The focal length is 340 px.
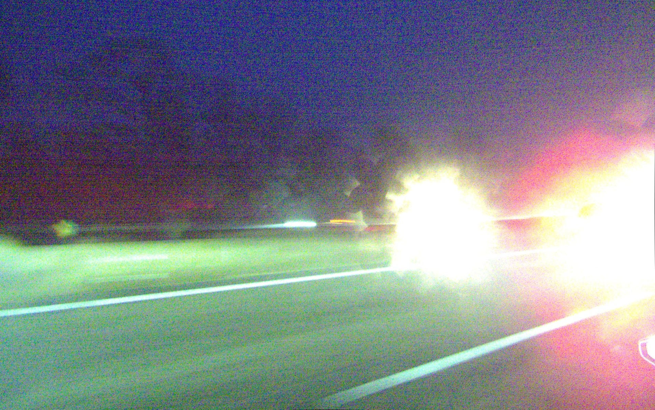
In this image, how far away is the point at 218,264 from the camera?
6847 millimetres

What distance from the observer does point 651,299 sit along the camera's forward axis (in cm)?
535

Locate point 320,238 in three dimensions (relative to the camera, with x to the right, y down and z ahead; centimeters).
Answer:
(-23, 72, 823)

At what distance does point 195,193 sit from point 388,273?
46643mm

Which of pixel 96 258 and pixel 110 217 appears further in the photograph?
pixel 110 217

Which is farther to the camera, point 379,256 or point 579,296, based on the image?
point 379,256

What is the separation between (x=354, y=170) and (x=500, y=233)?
60.2 metres

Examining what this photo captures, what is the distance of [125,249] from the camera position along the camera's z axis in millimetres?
6097

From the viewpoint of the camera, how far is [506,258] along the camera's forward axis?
8903 millimetres

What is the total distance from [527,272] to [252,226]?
7272 millimetres

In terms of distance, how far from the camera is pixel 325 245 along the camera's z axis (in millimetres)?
8329

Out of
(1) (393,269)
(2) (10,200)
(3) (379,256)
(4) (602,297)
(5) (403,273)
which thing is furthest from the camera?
(2) (10,200)

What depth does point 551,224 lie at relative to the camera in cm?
795

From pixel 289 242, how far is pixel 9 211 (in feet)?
118

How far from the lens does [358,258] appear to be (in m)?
8.59

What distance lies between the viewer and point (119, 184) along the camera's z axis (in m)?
33.8

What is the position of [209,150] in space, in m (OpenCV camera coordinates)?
(-13.40, -6.09, 37.34)

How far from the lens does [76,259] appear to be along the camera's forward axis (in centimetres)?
572

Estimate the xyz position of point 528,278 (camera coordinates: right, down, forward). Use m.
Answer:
(3.92, 1.36, 6.65)

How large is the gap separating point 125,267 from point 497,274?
23.7ft

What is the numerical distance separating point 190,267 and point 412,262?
518 cm

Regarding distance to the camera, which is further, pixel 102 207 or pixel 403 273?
pixel 102 207

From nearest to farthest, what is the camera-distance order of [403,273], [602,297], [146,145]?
[602,297]
[403,273]
[146,145]
